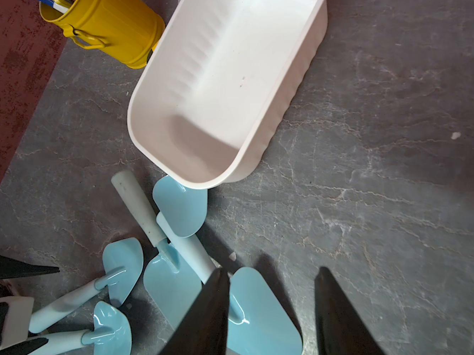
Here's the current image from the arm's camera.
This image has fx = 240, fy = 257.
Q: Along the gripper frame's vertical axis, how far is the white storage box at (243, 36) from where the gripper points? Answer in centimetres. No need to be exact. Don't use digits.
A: Seven centimetres up.
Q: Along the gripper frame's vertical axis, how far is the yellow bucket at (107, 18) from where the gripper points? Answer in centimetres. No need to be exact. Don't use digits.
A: Nine centimetres up.
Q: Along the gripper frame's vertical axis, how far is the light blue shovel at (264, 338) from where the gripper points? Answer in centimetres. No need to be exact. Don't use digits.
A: Sixteen centimetres down.
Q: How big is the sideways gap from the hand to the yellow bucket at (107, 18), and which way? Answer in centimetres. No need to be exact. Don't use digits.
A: Twenty centimetres to the left.
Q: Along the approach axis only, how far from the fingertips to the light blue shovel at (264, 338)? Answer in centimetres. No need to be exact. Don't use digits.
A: Six centimetres.
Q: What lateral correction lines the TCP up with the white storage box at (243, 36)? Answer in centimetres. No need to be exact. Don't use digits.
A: Four centimetres to the left.
